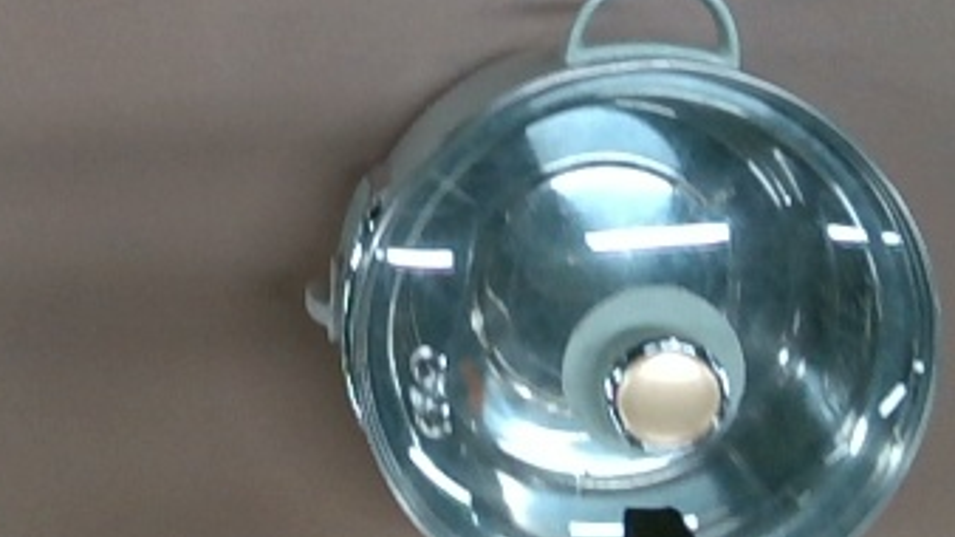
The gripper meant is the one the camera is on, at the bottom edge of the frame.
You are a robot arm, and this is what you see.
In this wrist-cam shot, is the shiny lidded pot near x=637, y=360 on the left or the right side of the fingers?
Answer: right
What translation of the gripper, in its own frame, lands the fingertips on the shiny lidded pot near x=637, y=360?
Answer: 0.109 m right / 0.052 m down / 0.232 m forward
